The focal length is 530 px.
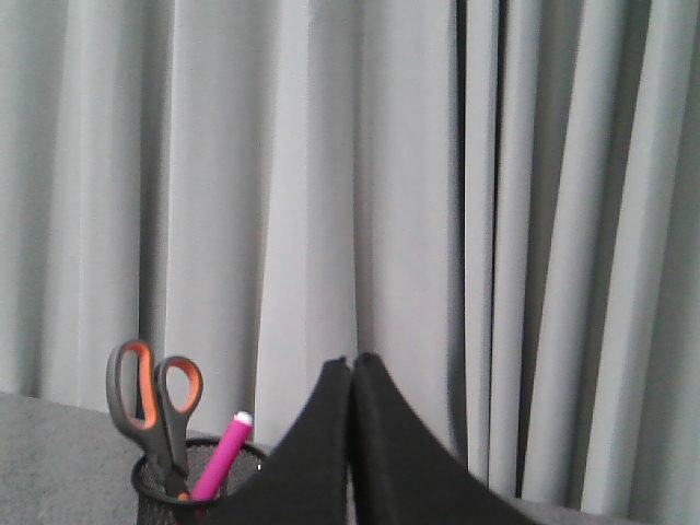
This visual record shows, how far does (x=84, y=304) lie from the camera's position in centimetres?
64.5

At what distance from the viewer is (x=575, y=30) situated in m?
0.537

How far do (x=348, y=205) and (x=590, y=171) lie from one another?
24.7 centimetres

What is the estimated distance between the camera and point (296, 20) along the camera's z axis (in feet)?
1.845

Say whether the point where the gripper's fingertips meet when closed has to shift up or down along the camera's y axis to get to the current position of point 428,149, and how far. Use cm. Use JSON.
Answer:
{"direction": "up", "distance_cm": 14.0}

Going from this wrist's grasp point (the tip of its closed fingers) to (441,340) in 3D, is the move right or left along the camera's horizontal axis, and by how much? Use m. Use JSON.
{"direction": "right", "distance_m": 0.093}

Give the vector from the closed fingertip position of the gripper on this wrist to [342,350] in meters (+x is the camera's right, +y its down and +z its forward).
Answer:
(-0.013, 0.079, 0.477)

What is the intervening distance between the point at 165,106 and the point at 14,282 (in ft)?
0.993

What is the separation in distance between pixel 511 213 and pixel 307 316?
0.240 m

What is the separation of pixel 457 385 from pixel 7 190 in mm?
600

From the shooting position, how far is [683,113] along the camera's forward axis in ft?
1.691

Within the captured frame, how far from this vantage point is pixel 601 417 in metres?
0.538

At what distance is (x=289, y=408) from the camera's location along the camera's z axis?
0.607 meters

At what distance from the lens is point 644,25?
525 mm

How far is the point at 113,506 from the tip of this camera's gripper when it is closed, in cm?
45.2

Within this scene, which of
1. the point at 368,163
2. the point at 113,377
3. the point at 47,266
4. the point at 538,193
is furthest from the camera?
the point at 47,266

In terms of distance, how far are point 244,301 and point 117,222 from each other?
0.176 meters

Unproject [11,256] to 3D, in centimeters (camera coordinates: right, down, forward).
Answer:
(-43.6, 0.7, 68.8)

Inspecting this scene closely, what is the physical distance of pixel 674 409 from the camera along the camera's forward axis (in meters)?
0.545

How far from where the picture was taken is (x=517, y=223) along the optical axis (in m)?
0.544

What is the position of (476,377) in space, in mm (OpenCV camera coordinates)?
(128, 132, 561)

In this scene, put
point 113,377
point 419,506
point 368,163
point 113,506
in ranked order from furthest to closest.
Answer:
point 368,163 > point 113,506 > point 113,377 > point 419,506

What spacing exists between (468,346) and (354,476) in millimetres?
495

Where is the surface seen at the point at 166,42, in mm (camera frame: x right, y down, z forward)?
(-220, -245, 634)

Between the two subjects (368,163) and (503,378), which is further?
(368,163)

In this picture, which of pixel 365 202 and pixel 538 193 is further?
pixel 365 202

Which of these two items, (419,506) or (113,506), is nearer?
(419,506)
